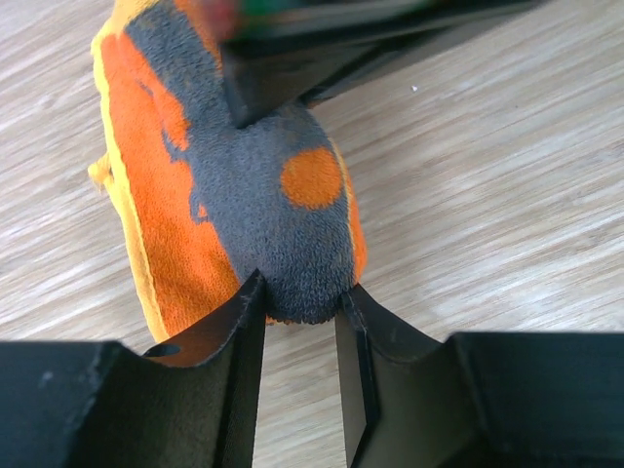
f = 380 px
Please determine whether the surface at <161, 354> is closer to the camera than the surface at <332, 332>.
Yes

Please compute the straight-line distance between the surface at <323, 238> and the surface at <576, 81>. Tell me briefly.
roughly 119 millimetres

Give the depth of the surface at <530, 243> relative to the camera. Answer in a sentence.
It's about 149 millimetres away.

